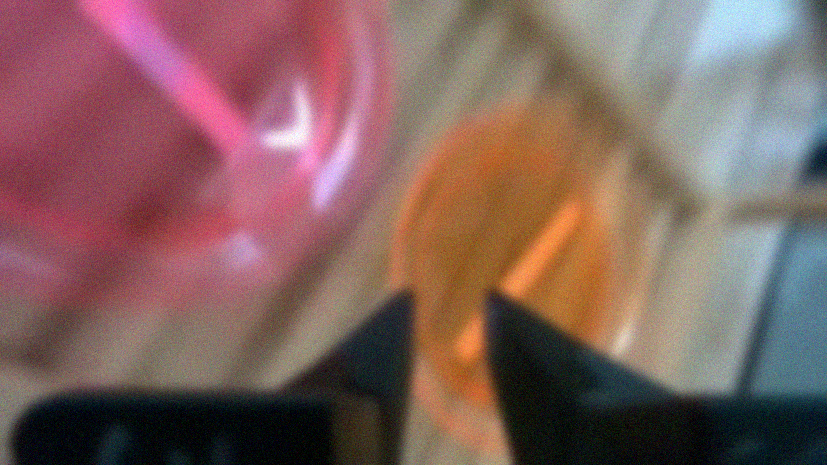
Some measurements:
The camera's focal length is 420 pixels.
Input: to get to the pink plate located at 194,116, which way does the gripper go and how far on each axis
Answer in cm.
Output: 8.8 cm left, 4.5 cm up and 5.4 cm forward
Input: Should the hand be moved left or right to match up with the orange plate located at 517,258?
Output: right
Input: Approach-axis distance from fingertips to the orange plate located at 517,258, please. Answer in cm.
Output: roughly 10.4 cm
